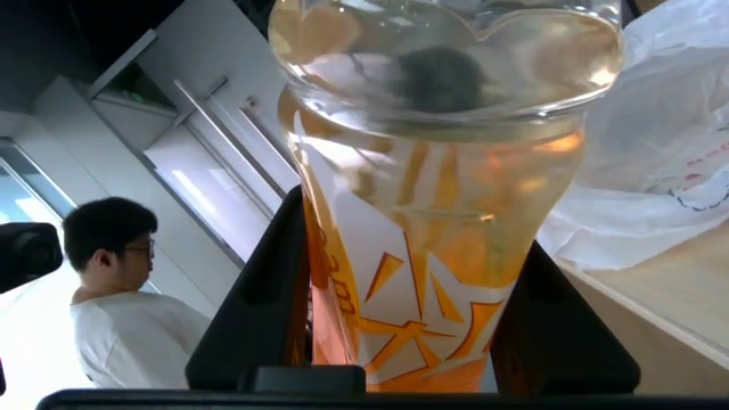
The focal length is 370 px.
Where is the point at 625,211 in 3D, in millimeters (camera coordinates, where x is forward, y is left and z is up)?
(379, -272, -7)

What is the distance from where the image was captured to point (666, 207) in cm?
34.1

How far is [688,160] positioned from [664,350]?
0.243 m

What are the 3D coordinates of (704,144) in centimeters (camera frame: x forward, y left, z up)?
(40.5, -37.8, 6.6)

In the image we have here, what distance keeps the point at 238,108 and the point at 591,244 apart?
121.36 inches

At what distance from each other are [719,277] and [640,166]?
0.215 m

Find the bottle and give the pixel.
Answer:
[443,228]

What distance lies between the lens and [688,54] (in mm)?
418

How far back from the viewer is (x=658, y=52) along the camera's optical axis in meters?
0.427

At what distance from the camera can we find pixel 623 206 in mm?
385

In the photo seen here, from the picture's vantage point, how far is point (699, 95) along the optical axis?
17.54 inches

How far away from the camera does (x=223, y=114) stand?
120.98 inches

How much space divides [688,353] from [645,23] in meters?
0.373

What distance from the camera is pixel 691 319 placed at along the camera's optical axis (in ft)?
0.885

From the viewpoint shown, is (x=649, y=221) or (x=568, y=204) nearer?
(x=649, y=221)

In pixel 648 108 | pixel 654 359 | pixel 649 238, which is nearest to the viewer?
pixel 654 359

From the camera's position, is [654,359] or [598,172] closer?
[654,359]

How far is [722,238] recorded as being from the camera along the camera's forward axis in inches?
11.91
